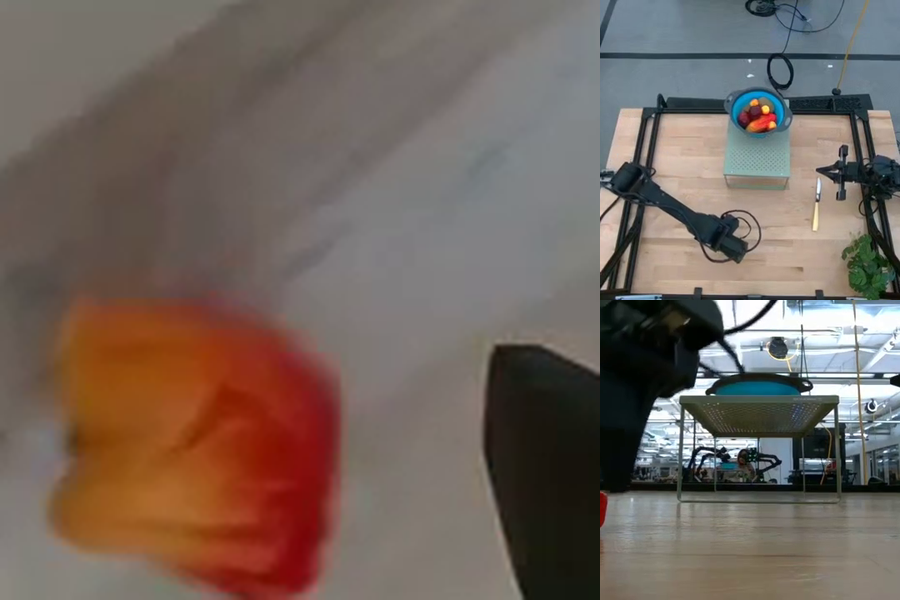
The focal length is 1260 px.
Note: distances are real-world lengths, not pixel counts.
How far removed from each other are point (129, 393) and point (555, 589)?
4.2 cm

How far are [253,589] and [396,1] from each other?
5.9 cm

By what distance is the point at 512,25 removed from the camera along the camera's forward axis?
0.132m

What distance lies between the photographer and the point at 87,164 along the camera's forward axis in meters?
0.124

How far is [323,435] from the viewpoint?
0.409 feet

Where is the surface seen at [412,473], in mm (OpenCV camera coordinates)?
(12, 20, 150)

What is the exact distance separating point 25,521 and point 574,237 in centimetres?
6.8

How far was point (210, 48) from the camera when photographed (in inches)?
4.86

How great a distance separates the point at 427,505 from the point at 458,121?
46 millimetres

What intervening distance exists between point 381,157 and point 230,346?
1.07 inches

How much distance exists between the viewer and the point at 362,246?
137 mm

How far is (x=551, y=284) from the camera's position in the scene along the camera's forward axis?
145mm

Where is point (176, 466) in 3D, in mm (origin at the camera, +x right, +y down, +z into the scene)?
(-12, 15, 116)

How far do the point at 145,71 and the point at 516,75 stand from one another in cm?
3.9

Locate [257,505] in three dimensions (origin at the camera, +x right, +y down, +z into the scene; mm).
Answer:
(-4, 19, 119)

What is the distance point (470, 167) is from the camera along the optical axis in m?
0.137

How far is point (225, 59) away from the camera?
0.124 m

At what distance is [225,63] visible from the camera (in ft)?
0.409
